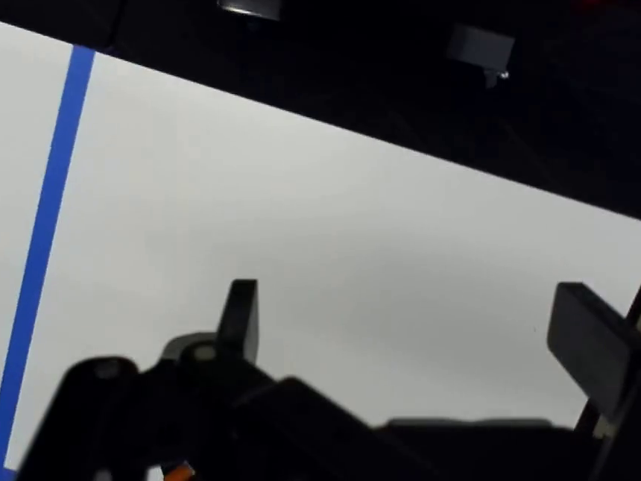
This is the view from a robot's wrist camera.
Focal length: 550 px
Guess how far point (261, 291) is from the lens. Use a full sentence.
The camera is separated from point (261, 291) by 58.5 centimetres.
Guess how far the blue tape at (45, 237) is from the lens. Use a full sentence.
The camera is separated from the blue tape at (45, 237) by 58.2 centimetres.
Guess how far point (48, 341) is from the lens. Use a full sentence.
The camera is separated from point (48, 341) by 60.7 centimetres.
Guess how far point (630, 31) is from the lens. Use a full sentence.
The camera is separated from point (630, 31) by 139.8 centimetres.
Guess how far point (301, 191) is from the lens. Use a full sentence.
The camera is separated from point (301, 191) by 56.2 centimetres.
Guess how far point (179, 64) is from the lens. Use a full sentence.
The camera is separated from point (179, 64) by 147.0 centimetres.
